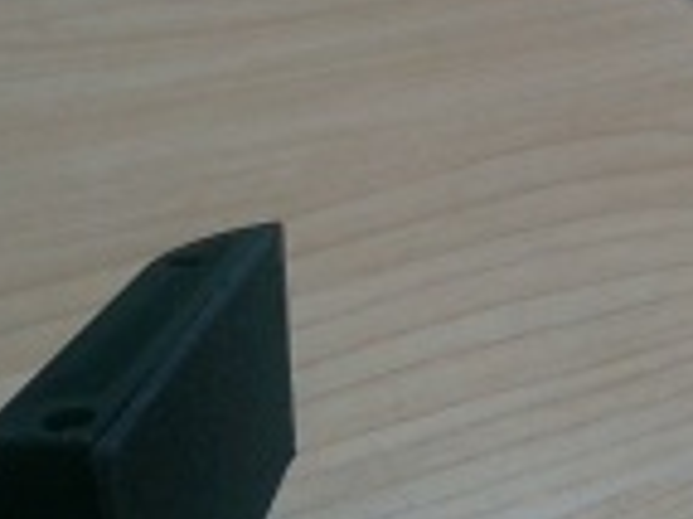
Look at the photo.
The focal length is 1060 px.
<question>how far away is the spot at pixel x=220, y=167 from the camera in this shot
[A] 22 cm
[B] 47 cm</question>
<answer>[A] 22 cm</answer>
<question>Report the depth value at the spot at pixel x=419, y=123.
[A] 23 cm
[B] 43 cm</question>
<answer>[A] 23 cm</answer>
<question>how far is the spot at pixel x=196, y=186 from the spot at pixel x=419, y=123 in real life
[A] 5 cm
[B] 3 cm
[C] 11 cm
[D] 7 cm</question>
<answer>[A] 5 cm</answer>
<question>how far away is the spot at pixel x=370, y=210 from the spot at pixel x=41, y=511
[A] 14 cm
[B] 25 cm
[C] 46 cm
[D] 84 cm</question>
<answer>[A] 14 cm</answer>
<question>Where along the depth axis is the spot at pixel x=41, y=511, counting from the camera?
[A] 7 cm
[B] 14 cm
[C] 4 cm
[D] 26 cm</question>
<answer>[A] 7 cm</answer>
